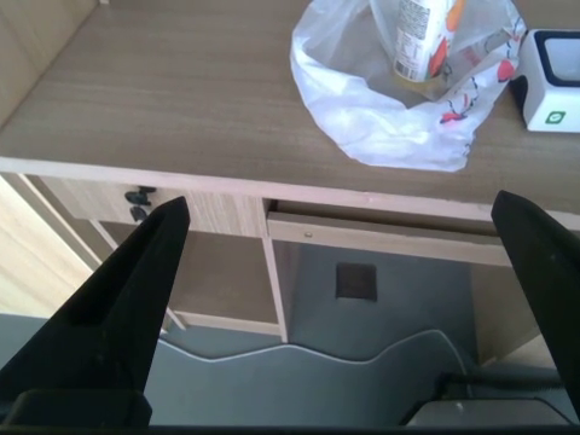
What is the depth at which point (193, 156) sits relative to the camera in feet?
1.504

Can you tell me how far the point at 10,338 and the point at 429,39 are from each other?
121.8 cm

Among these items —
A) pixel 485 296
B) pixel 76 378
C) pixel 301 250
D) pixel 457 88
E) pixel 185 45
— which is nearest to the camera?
pixel 76 378

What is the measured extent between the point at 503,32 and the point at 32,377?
0.567 metres

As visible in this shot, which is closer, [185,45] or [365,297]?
[185,45]

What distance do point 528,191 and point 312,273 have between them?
772 mm

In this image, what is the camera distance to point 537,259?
0.104 meters

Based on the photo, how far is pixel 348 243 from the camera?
55.0 cm

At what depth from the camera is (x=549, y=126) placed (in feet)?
1.503

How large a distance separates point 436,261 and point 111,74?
0.957m

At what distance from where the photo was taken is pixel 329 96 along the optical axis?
433 millimetres

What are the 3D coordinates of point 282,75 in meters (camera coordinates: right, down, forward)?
(-0.010, -0.186, 0.539)

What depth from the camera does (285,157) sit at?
1.490ft

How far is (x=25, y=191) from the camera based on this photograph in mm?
550

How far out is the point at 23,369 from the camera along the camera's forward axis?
7.3 centimetres

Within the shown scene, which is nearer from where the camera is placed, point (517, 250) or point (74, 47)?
point (517, 250)

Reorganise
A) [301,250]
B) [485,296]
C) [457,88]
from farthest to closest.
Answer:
[301,250], [485,296], [457,88]

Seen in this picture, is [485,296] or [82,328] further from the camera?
[485,296]

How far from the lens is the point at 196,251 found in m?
1.051

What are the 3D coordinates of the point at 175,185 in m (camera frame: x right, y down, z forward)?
(-0.129, -0.035, 0.461)

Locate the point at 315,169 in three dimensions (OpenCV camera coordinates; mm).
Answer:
(28, -51, 444)

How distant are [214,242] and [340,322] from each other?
0.394 meters

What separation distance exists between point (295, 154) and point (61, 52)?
0.383m
